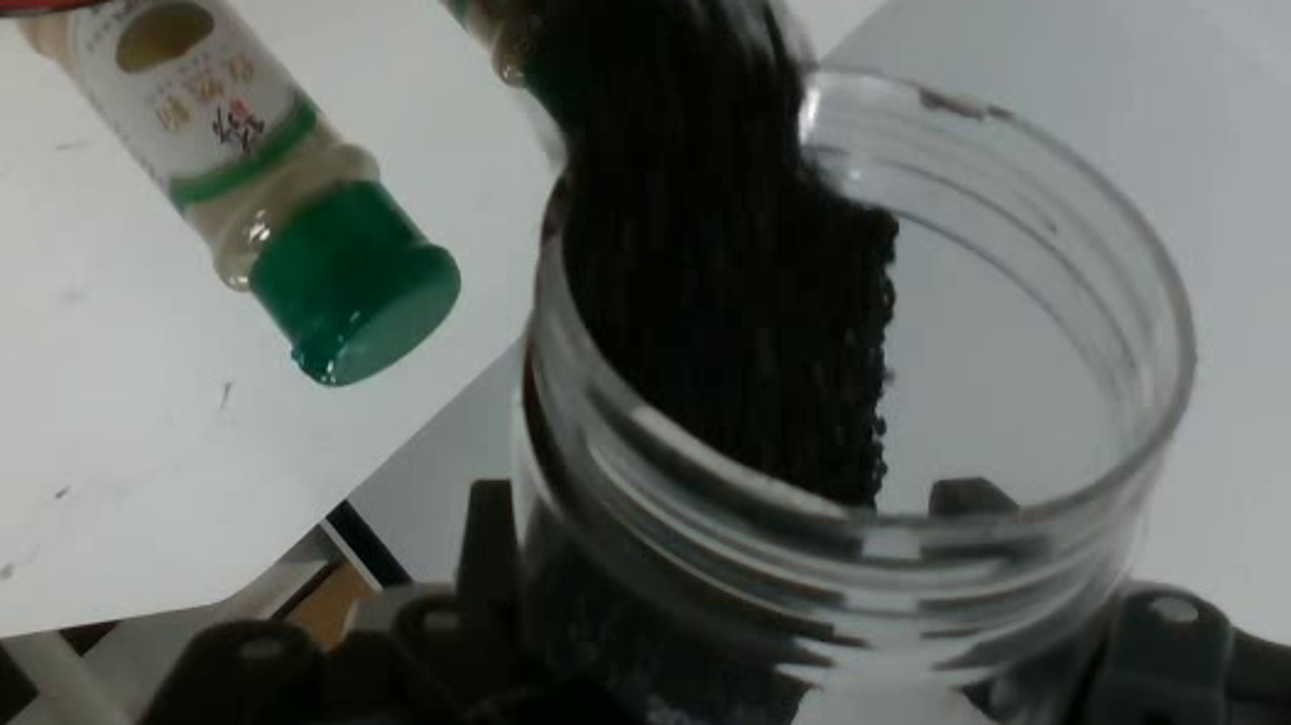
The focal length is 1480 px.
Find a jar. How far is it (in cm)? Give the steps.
Position in the image: (302, 231)
Endpoints: (181, 214), (315, 107)
Apparent span = √((315 - 181)² + (214 - 107)²) = 171 px
True span ≈ 3.3 cm
Distance from the camera = focal length × true span / apparent span = 1480 × 3.3 / 171 = 28.6 cm
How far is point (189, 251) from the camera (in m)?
0.446
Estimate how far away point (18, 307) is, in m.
0.403
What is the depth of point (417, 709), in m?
0.136
